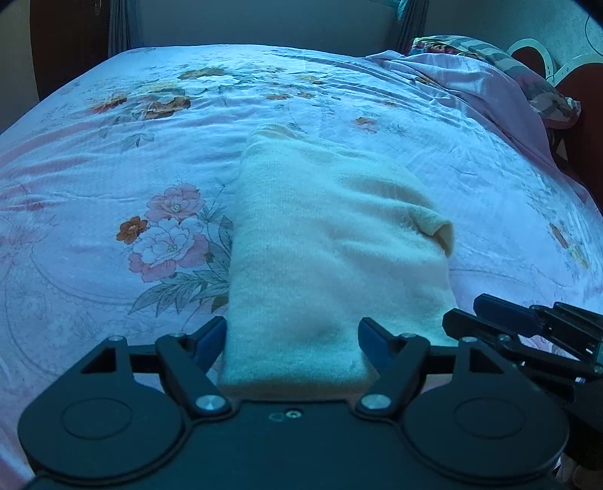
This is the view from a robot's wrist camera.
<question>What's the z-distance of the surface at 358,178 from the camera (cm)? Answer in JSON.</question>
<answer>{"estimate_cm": 26.7}</answer>
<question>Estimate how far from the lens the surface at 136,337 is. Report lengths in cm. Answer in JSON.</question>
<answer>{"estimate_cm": 16.1}</answer>
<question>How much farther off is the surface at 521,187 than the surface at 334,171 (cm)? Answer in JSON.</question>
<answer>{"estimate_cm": 15.6}</answer>
